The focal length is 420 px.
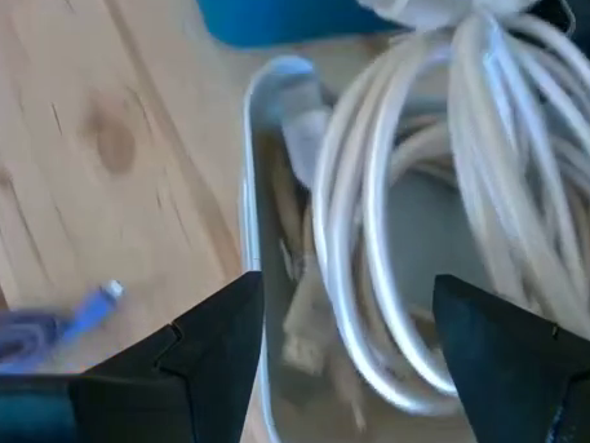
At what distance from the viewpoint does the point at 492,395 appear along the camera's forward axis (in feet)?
0.253

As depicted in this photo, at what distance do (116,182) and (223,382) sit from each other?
0.156 m

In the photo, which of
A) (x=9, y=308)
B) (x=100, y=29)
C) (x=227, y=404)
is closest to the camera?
(x=227, y=404)

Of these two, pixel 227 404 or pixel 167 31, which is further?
pixel 167 31

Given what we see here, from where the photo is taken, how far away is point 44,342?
0.550 feet

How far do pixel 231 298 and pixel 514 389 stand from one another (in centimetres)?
5.6

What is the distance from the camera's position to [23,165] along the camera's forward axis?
0.644 ft

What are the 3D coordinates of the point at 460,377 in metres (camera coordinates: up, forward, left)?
(-0.034, 0.089, -0.036)

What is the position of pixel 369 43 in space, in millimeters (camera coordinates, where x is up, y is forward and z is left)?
(112, 262, -47)

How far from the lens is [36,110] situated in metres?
0.204

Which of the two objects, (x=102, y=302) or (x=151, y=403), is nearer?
(x=151, y=403)

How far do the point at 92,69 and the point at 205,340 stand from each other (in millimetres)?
196

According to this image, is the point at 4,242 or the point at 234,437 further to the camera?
the point at 4,242

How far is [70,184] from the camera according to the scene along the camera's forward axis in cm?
19.9

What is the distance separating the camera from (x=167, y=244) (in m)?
0.202

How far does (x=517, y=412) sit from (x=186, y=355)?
2.22 inches

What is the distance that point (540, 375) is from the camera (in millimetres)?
63

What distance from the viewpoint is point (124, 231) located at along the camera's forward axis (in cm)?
19.9

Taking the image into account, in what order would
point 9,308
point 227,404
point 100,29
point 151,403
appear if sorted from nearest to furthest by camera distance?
point 151,403, point 227,404, point 9,308, point 100,29

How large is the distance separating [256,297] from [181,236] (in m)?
0.120

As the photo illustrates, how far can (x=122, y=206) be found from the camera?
202mm

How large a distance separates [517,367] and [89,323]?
0.168 metres

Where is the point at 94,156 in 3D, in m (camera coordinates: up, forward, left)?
(0.031, 0.205, 0.096)
